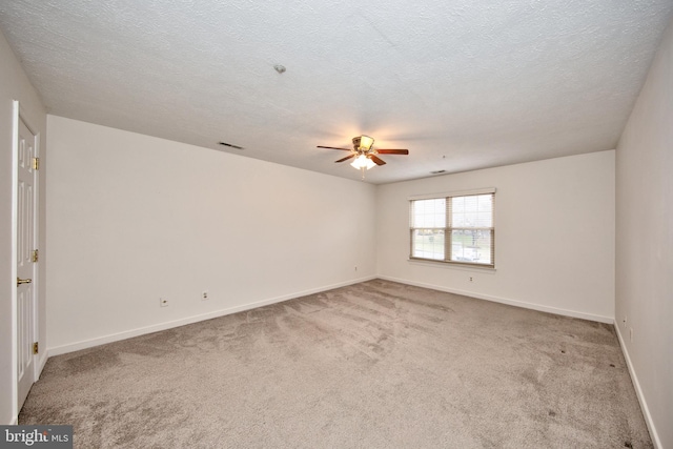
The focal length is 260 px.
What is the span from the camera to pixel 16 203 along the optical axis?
5.54 feet

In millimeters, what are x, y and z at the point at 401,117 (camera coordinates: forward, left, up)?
(2539, -642, 1065)

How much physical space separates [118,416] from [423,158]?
14.2ft

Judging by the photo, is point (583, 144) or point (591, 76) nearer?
point (591, 76)

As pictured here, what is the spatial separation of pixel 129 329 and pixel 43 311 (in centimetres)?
80

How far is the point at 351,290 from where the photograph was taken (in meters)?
5.31

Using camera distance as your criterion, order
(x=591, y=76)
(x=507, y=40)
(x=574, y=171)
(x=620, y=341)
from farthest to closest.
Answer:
(x=574, y=171) → (x=620, y=341) → (x=591, y=76) → (x=507, y=40)

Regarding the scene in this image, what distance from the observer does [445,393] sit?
6.85ft

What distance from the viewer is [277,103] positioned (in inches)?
91.0

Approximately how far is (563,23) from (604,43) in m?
0.39

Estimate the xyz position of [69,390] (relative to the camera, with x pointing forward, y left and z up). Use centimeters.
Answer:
(209, 218, -136)

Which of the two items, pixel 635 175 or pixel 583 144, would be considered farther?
pixel 583 144

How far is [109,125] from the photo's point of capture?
115 inches

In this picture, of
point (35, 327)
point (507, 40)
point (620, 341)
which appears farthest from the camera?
point (620, 341)

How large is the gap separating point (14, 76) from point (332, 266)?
4.72 metres

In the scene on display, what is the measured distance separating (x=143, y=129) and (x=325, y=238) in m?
3.41

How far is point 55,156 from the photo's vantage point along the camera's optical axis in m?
2.67

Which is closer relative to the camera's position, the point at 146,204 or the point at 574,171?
the point at 146,204

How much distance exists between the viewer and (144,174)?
3.20m

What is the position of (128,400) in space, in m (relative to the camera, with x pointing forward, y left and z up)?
(2.00, 1.63, -1.38)

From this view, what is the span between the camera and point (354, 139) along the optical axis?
2900 millimetres

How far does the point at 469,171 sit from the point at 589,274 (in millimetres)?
2400

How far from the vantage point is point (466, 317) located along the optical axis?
150 inches
